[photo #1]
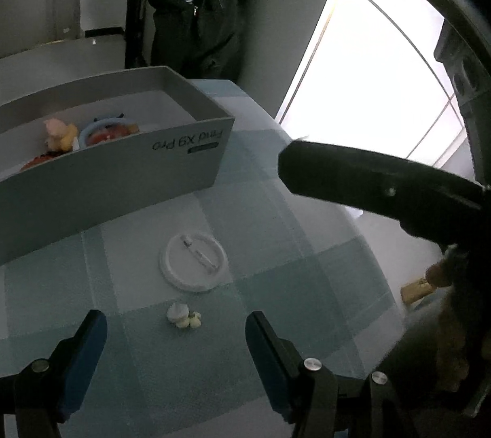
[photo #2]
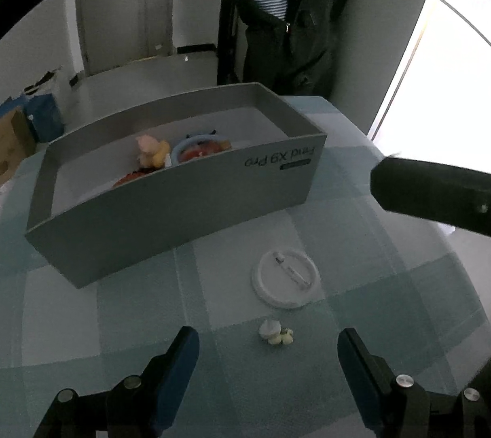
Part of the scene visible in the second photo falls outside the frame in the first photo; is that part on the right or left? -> Left.
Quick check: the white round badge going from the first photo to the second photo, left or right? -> Right.
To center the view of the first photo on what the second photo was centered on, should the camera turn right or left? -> Left.
